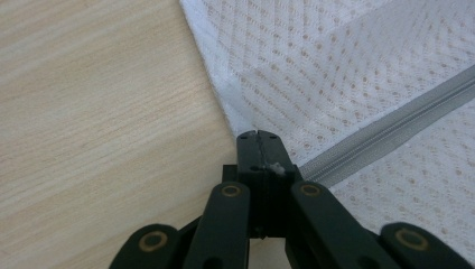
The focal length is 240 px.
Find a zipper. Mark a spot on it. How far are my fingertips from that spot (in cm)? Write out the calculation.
Where the fingertips would meet: pixel (258, 150), depth: about 11.4 cm
Zipper: pixel (369, 145), depth: about 12.1 cm
Ahead = object depth - fingertip depth = 12.1 - 11.4 = 0.7 cm
Right of the fingertips: about 5.6 cm
Down from the fingertips: about -0.2 cm
Distance = sqrt(ahead^2 + right^2 + down^2) = sqrt(0.7^2 + 5.6^2 + (-0.2)^2) = 5.6 cm
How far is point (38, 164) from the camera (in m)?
0.108
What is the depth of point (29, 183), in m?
0.107
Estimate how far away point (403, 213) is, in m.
0.117
